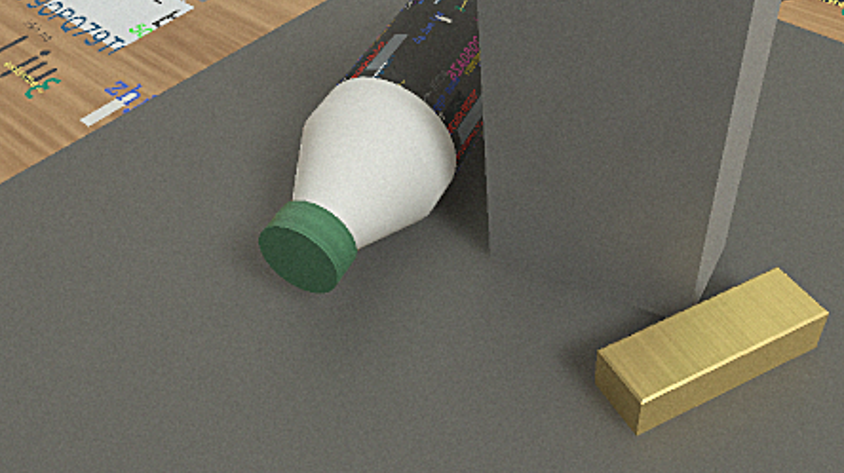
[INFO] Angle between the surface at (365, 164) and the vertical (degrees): 51
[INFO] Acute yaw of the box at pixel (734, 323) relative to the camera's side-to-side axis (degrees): 26
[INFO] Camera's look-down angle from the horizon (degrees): 45
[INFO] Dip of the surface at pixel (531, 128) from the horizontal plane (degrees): 90
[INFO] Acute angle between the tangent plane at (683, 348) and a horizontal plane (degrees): 0
